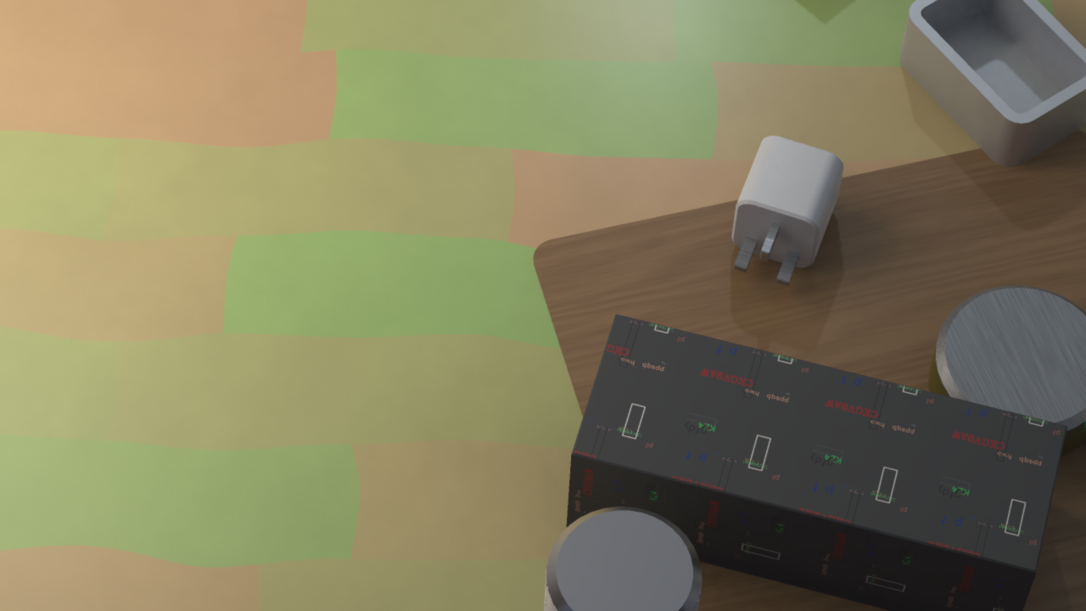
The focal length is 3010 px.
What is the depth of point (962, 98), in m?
1.53
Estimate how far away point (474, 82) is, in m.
1.56
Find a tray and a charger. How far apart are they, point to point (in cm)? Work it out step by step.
Tray: pixel (999, 72), depth ≈ 156.6 cm
Charger: pixel (786, 204), depth ≈ 146.8 cm
Difference in the image plane ≈ 13.9 cm
Depth difference = 156.6 - 146.8 = 9.8 cm
Straight-line distance = sqrt(difference in the image plane^2 + depth difference^2) = sqrt(13.9^2 + 9.8^2) = 17.0 cm
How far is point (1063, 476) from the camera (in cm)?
144.1
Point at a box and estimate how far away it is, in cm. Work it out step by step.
Position in the image: (817, 472)
Edges: (582, 419), (1043, 534)
Apparent span = sqrt((1043 - 582)^2 + (534 - 419)^2) = 475 px
True span ≈ 21.3 cm
Depth = focal length * true span / apparent span = 3010 * 21.3 / 475 = 135.0 cm
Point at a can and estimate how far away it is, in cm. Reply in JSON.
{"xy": [1016, 356], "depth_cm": 143.5}
